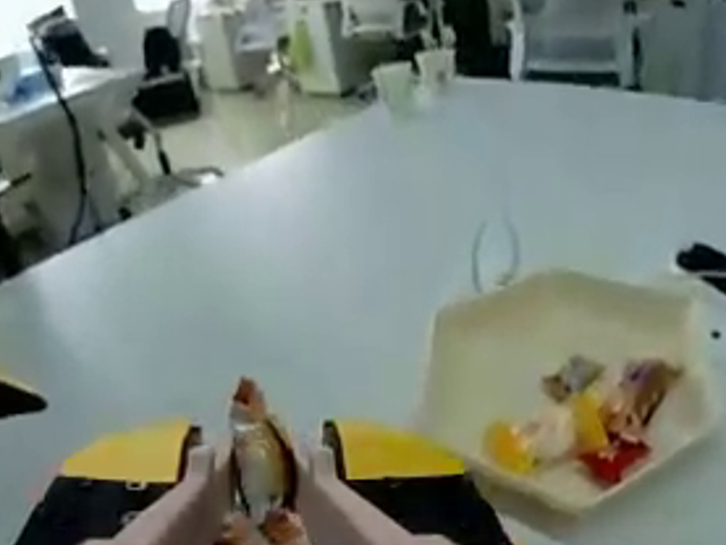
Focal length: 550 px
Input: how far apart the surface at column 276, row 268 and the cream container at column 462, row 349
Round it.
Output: 24 centimeters or so.
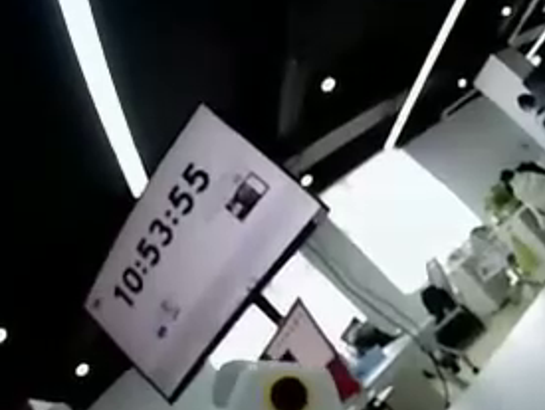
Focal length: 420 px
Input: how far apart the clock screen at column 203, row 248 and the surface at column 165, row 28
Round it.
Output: 212 centimeters or so.
